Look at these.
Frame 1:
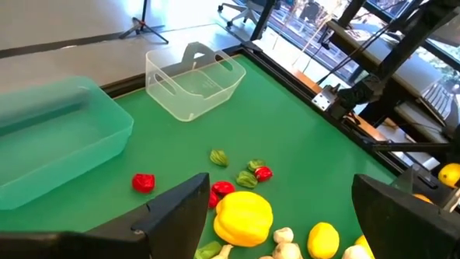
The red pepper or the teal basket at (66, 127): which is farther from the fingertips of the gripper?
the teal basket
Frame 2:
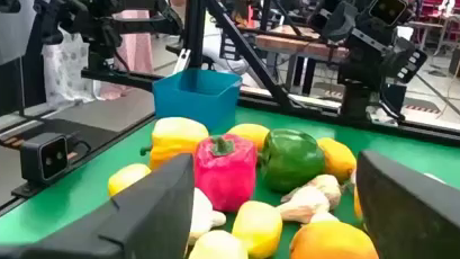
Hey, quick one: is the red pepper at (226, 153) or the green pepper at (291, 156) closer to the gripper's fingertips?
the red pepper
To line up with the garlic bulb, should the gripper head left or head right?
right
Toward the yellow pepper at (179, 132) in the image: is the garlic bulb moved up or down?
up
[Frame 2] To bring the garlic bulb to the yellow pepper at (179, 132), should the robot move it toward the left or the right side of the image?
left
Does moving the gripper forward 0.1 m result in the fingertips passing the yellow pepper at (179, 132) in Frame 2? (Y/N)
N
